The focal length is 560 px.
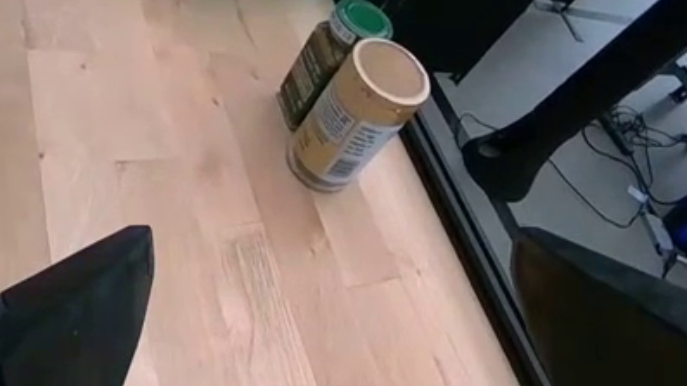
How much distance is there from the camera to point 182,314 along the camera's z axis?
1.094 feet

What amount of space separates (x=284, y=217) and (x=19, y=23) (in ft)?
0.80

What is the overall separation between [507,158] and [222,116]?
1480mm

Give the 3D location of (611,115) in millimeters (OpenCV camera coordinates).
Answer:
(1150, -343, 2546)

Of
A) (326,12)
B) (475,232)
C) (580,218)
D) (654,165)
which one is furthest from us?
(654,165)

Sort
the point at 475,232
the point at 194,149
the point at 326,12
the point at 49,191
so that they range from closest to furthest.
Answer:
the point at 49,191 < the point at 194,149 < the point at 475,232 < the point at 326,12

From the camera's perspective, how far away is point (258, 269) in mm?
374

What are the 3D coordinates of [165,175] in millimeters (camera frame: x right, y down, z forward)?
(-123, -12, 375)

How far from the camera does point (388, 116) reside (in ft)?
1.20

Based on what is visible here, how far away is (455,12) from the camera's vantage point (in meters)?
1.77

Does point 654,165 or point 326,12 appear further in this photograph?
point 654,165

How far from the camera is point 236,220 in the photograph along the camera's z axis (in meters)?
0.39

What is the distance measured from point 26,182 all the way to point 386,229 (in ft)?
0.85

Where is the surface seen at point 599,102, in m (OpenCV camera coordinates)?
(0.670, -0.241, 1.548)

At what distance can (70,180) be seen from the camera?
0.34m

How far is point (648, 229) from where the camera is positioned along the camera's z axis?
2191 millimetres

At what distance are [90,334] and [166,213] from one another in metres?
0.30

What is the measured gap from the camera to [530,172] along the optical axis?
1.81 meters

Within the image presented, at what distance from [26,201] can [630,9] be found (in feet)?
11.57

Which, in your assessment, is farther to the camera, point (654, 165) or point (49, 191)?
point (654, 165)

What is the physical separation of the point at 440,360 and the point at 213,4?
0.35 metres

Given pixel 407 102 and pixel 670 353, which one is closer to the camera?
pixel 670 353

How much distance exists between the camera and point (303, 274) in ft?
1.28
